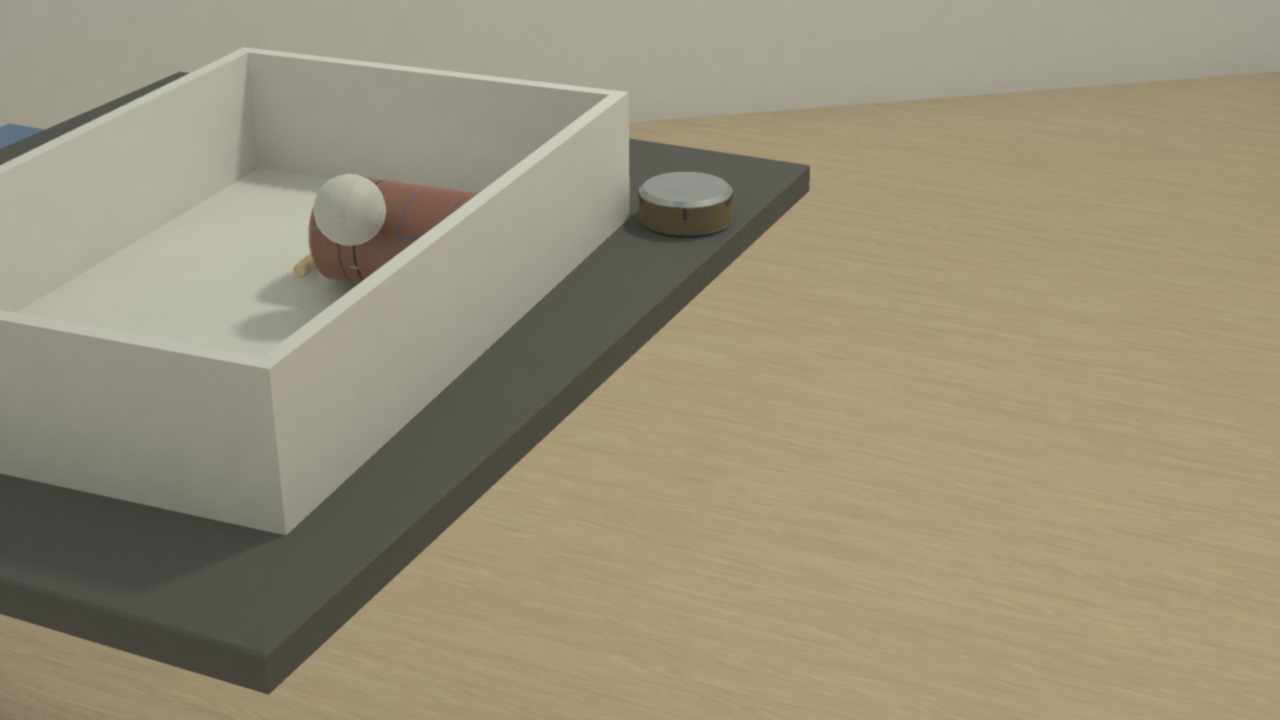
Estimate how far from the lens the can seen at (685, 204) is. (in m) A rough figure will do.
about 1.6 meters
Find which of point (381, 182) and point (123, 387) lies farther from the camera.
point (381, 182)
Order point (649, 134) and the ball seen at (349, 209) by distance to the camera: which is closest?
the ball seen at (349, 209)
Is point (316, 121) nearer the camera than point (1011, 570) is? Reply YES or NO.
YES
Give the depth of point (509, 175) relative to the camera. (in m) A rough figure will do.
about 1.4 meters
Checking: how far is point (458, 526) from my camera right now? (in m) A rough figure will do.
about 2.8 meters
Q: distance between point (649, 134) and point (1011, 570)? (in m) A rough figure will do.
about 2.0 meters
